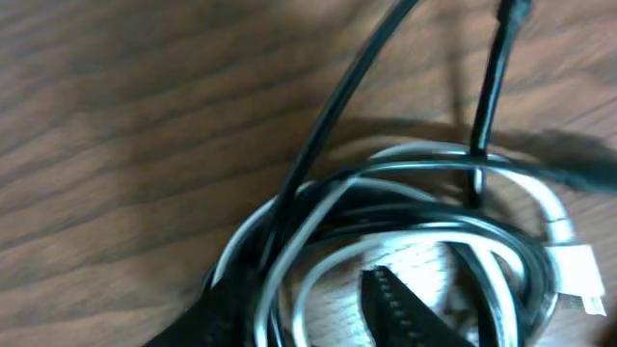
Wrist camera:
For this image, determine the depth of the white plug at [583, 275]. [mm] Answer in JSON. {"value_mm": 106}
What depth does the camera see the surface at [294, 263] at (mm)? Answer in JSON. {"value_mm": 101}
Determine whether the surface at [491, 284] is located at a distance greater than 200 mm from the camera. Answer in JSON. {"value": false}
How far off is the surface at [127, 156] from the white plug at [583, 275] (mm)? Answer in JSON. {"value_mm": 159}
Range to the surface at [374, 274] (mm)? Answer in JSON. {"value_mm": 91}
Give the depth of the surface at [326, 50] relative to the camera. [mm] Answer in JSON. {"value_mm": 97}
Depth of the surface at [505, 299] from the viewer (mm)? Answer in JSON. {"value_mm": 95}
